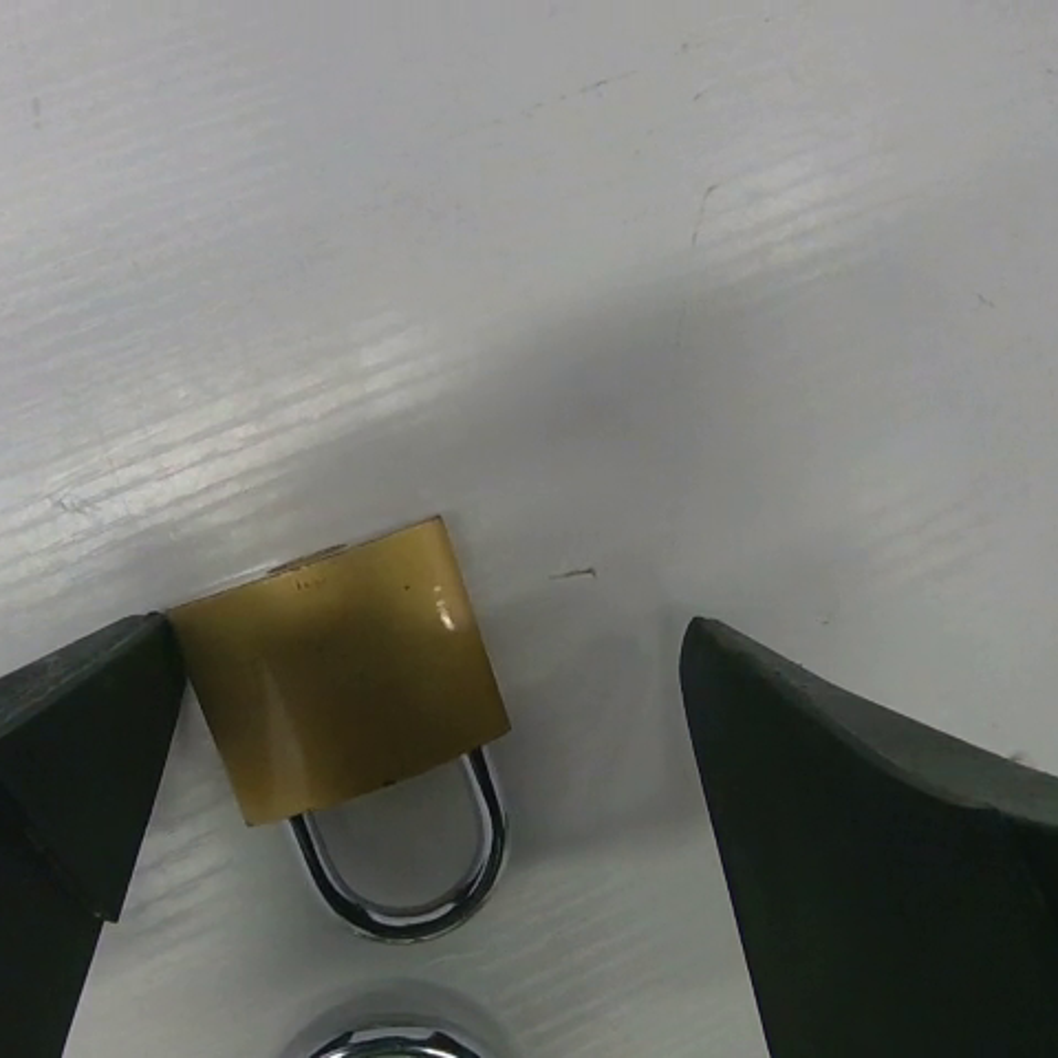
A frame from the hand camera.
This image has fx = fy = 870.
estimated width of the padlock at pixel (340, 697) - 5.0 cm
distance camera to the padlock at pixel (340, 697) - 14.7 cm
